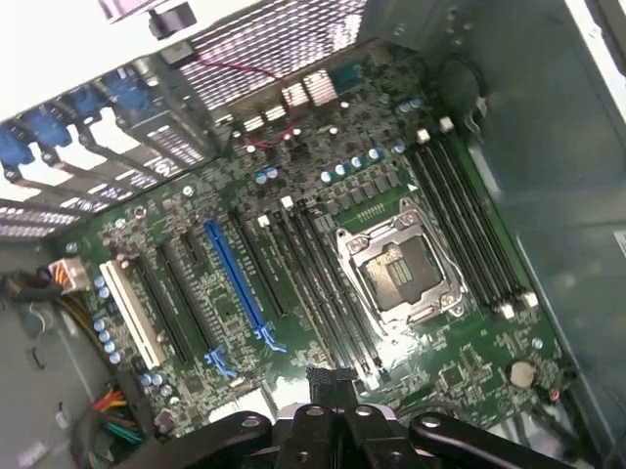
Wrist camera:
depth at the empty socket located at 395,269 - 305 mm.
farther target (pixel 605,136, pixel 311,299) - Pixel 311,299.
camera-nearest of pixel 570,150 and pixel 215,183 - Pixel 570,150.
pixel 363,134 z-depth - 308 mm.
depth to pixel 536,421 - 322 mm.
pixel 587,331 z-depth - 270 mm.
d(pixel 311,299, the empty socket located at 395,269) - 71 mm.
